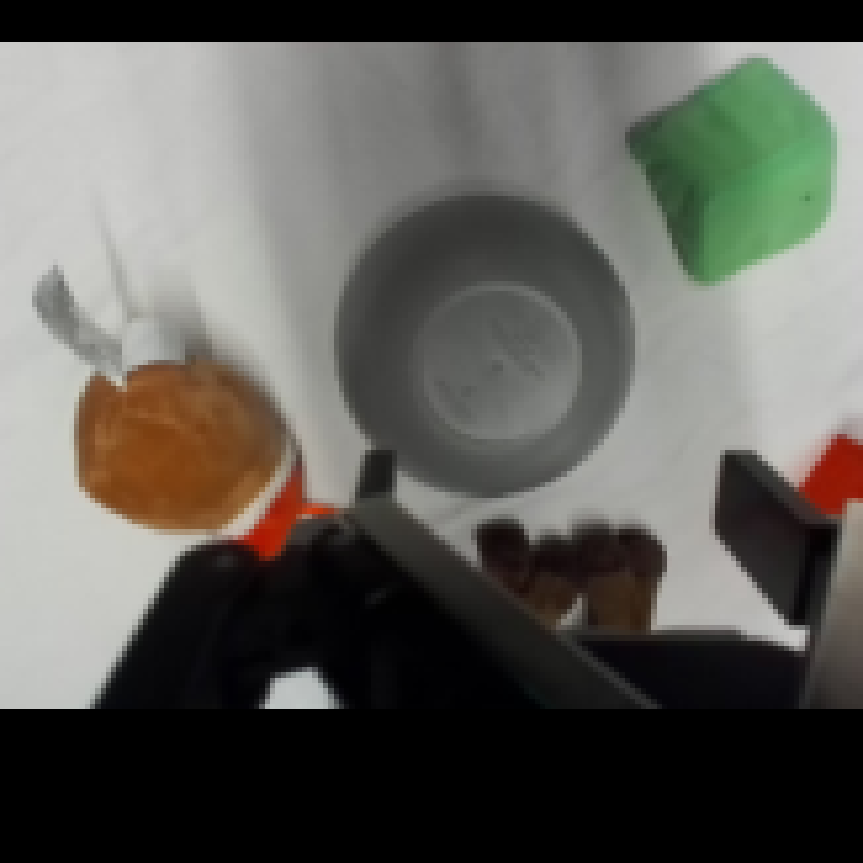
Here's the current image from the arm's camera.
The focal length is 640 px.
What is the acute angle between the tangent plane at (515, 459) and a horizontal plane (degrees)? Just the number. 39
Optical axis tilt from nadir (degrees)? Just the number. 15
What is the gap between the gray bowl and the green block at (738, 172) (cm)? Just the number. 4.4
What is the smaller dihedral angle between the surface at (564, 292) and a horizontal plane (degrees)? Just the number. 32
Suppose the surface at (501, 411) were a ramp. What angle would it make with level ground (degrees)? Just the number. 7
